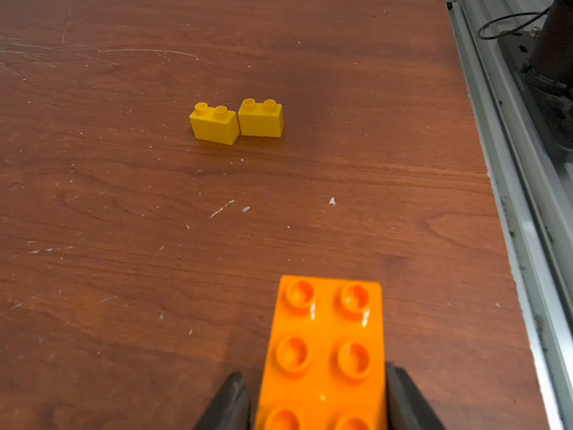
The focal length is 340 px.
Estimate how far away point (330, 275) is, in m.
0.179
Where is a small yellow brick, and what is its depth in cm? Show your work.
Location: (261, 116)
Opposite edges: (238, 116), (283, 118)
Apparent size = sqrt((283 - 238)**2 + (118 - 116)**2) = 45 px
Physical size ~ 3.4 cm
Distance = focal length * physical size / apparent size = 340 * 3.4 / 45 = 25.7 cm
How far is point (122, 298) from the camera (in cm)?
17.2
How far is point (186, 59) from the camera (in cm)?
34.5
